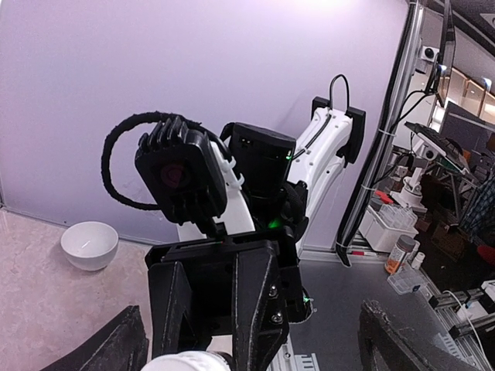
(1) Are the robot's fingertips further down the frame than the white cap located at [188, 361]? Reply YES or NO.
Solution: NO
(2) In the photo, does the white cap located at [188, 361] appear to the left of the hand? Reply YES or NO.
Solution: YES
